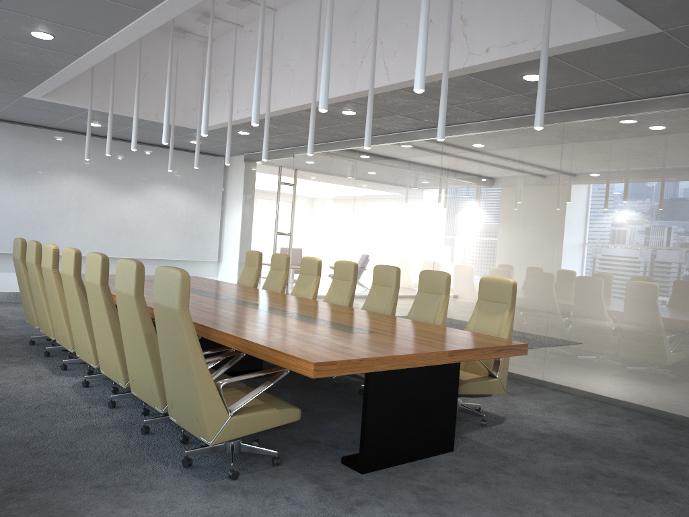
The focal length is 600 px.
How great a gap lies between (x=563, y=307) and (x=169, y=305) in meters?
5.25

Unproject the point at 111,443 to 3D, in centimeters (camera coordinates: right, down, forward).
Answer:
(-177, 140, 453)

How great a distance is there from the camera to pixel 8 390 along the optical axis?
574cm

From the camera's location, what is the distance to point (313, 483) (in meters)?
4.06

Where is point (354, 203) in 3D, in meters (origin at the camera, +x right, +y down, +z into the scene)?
(0.17, -0.98, 10.63)

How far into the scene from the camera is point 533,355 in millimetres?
7728

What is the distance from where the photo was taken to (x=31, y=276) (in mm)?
7091

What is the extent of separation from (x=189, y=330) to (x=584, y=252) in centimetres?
522

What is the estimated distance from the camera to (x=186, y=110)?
34.2ft

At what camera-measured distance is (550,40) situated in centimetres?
527

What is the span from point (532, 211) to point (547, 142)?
0.90 meters

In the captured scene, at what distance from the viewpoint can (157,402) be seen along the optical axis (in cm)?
450

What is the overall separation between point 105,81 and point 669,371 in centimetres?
894

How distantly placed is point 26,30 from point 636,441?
23.1 ft

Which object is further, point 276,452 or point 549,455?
point 549,455

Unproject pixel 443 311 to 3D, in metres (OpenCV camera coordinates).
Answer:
(1.09, 0.58, 6.57)

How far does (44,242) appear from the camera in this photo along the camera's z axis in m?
11.9

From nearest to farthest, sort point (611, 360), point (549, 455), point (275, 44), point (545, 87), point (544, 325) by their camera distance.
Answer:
point (545, 87) < point (549, 455) < point (611, 360) < point (544, 325) < point (275, 44)

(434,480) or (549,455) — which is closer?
(434,480)

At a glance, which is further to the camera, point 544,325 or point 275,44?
point 275,44

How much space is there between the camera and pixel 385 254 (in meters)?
9.94

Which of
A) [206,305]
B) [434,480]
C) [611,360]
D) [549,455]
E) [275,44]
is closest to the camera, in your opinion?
[434,480]

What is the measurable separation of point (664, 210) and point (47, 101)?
8.83 metres
